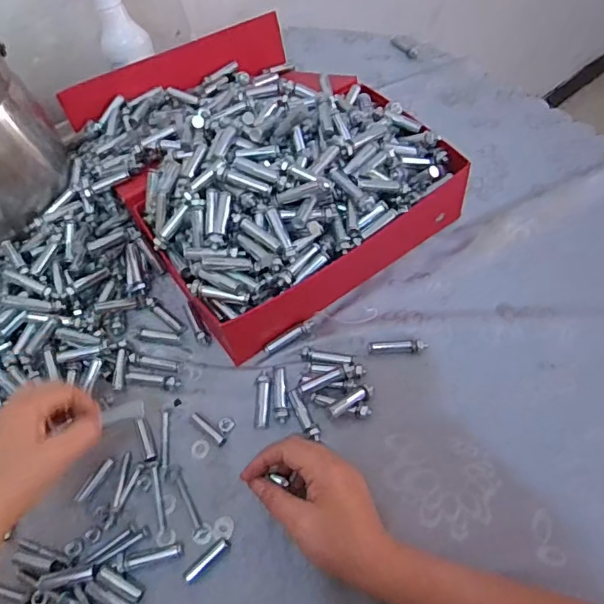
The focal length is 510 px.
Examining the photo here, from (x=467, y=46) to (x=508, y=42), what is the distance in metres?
0.863

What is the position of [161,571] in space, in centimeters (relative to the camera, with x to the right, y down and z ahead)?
(-11.2, 21.4, 40.6)

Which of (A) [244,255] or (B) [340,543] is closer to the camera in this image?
(B) [340,543]

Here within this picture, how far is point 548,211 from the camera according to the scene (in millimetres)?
553

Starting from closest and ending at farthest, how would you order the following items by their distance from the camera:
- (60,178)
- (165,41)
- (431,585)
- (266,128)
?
(431,585) → (266,128) → (60,178) → (165,41)

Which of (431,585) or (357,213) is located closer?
(431,585)

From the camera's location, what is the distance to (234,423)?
18.31 inches

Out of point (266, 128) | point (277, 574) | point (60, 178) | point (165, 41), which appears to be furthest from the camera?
point (165, 41)

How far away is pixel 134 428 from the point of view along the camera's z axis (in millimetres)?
472

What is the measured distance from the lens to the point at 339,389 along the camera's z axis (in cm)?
47.0

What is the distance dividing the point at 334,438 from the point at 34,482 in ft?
0.760

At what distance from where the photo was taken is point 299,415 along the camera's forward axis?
1.508ft

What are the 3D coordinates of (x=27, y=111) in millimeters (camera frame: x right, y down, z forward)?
(-277, -192, 533)

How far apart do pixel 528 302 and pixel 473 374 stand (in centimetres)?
10.1

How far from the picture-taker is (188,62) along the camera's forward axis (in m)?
0.675

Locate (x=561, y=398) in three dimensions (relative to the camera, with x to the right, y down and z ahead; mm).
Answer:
(232, 86, 448)

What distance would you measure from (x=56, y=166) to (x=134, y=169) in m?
0.098

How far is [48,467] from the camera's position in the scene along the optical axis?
0.361m

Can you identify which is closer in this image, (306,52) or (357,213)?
(357,213)

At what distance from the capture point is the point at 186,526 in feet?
1.391

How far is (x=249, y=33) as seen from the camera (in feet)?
2.277

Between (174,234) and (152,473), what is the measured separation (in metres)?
0.217

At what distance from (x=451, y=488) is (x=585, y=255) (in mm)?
279
